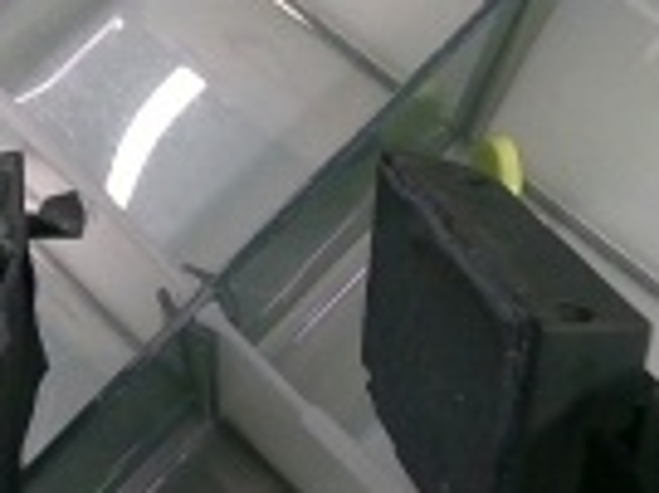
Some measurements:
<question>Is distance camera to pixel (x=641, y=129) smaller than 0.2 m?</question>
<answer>Yes</answer>
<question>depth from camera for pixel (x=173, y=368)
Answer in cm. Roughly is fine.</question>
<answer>9 cm</answer>
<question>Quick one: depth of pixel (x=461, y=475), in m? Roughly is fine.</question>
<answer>0.08 m</answer>
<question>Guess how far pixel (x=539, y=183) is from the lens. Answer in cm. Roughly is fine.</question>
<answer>14 cm</answer>
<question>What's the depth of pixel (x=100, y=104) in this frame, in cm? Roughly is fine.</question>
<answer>14 cm</answer>
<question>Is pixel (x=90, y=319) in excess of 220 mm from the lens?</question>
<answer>No</answer>
